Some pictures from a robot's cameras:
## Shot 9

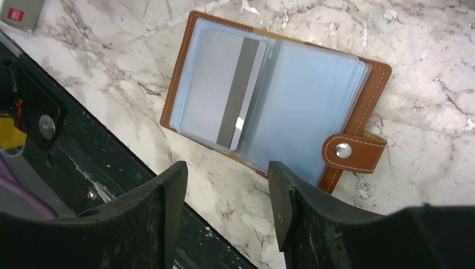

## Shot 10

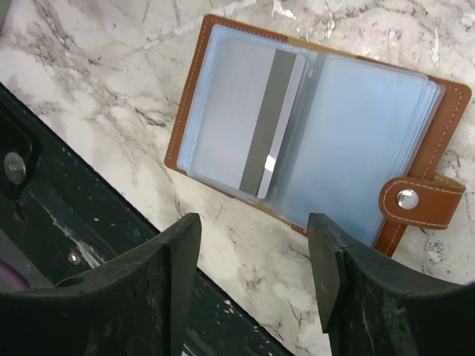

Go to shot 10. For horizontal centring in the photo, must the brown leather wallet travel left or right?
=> left
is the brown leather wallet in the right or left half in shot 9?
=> right
